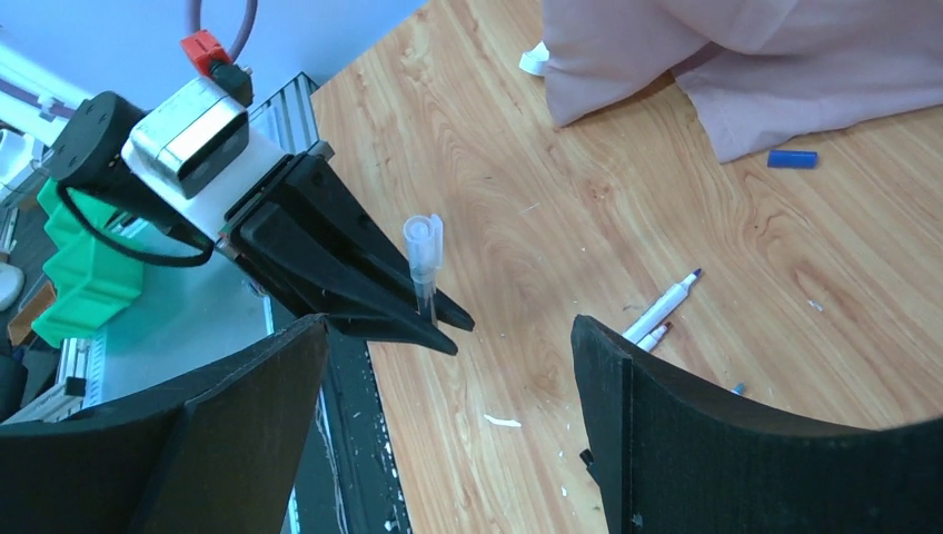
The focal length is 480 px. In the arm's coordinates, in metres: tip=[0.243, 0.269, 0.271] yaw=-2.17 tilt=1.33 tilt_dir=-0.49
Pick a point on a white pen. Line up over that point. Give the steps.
White pen: pixel (676, 294)
Where the gripper would land: (606, 422)
Error right in the picture ~ 0.064 m
Error up in the picture ~ 0.086 m
Picture right, in the arm's axes = (cos(yaw), sin(yaw)) = (cos(-2.17), sin(-2.17)) = (-0.564, -0.826)
Picture up, in the arm's axes = (-sin(yaw), cos(yaw)) = (0.826, -0.564)
Move = error right * picture right + error up * picture up = 0.064 * (-0.564, -0.826) + 0.086 * (0.826, -0.564) = (0.035, -0.101) m
Goal = tip + move = (0.243, 0.269) + (0.035, -0.101) = (0.278, 0.168) m
Length of the move = sqrt(0.035**2 + (-0.101)**2) = 0.107 m
Lined up before the move (within 0.02 m)? 0.107 >= 0.02, so no
